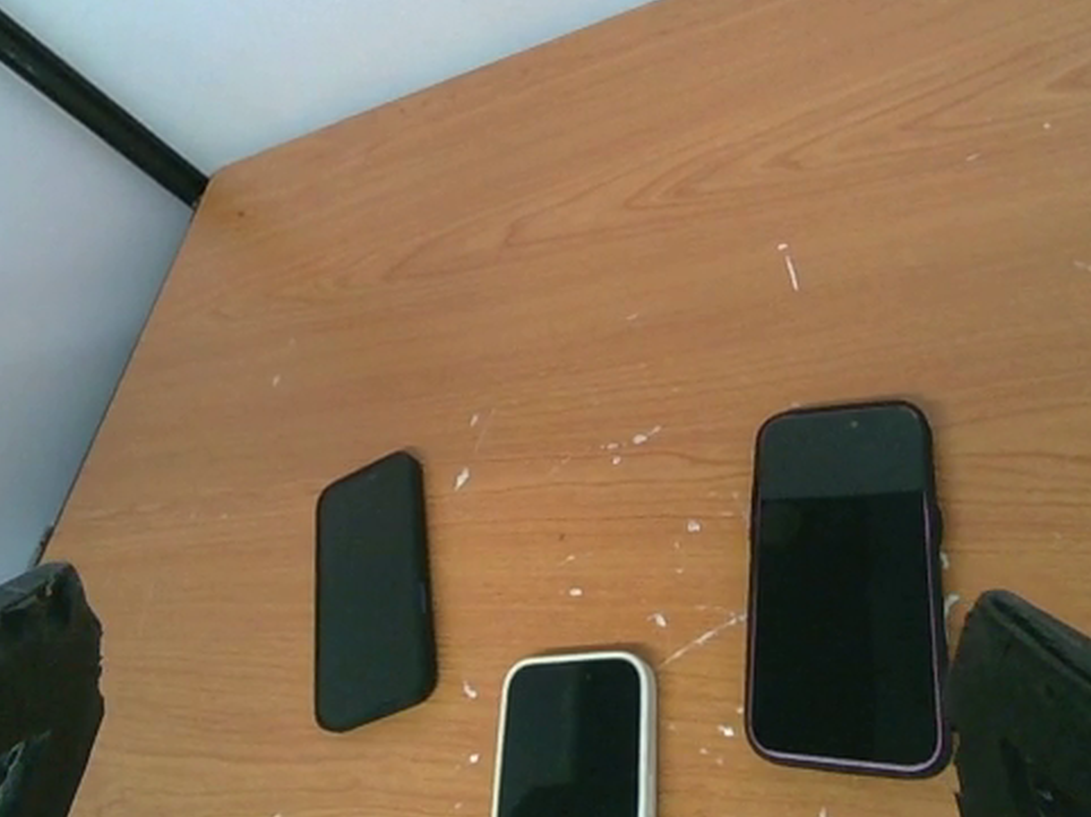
In the real world, how long is the phone @ column 845, row 600 in meters?
Answer:
0.150 metres.
Set the gripper width for the phone @ column 845, row 600: how wide is it in meters?
Answer:
0.075 metres.
How far does the camera sit from the phone @ column 845, row 600 in meters?
Answer:
0.356 metres.
